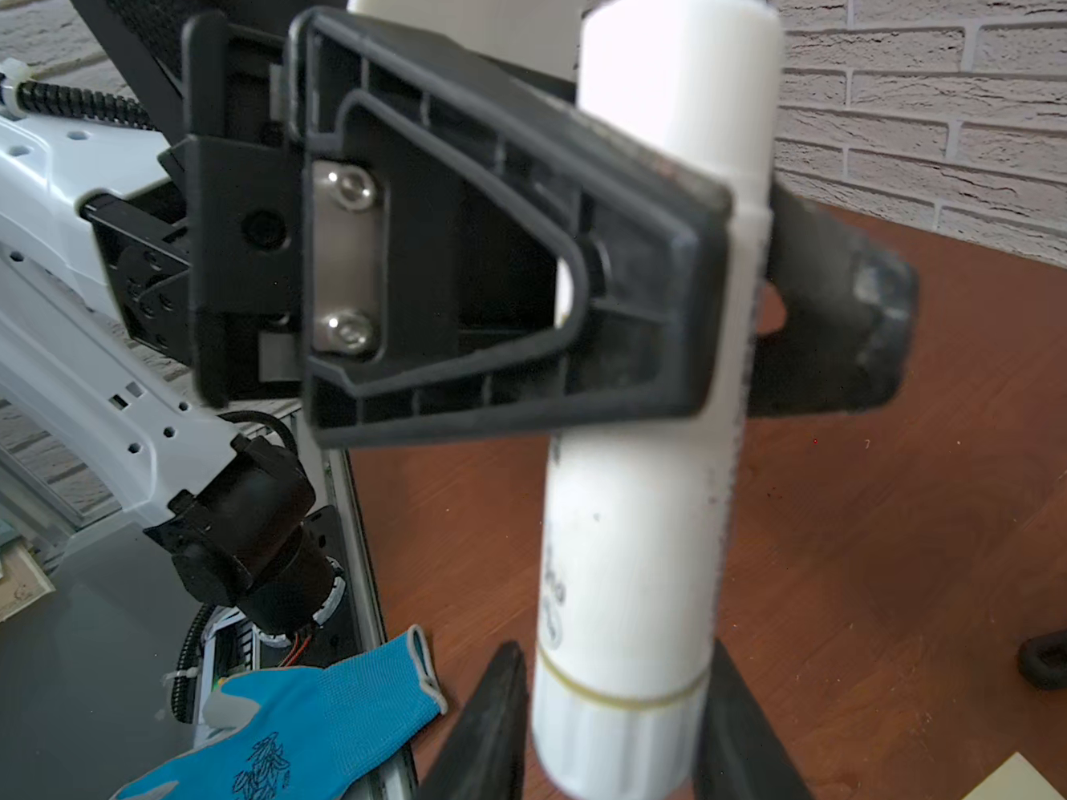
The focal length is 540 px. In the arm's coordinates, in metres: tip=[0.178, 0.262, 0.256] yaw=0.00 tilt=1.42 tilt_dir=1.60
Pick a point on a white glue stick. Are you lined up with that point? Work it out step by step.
White glue stick: pixel (683, 48)
Where the gripper would land if lowered vertically: (599, 667)
Gap right in the image ≈ 0.029 m
Gap up in the image ≈ 0.009 m
Image right, in the arm's axes = (cos(yaw), sin(yaw)) = (cos(0.00), sin(0.00)) = (1.000, 0.000)
Image up, in the arm's axes = (-sin(yaw), cos(yaw)) = (0.000, 1.000)
Move = gap right · image right + gap up · image up = 0.029 · (1.000, 0.000) + 0.009 · (0.000, 1.000) = (0.029, 0.009) m
New position = tip + move = (0.178, 0.262) + (0.029, 0.009) = (0.207, 0.271) m
Distance to move = √(0.029² + 0.009²) = 0.030 m
Lined up (within 0.02 m)? 0.030 ≥ 0.02, so no
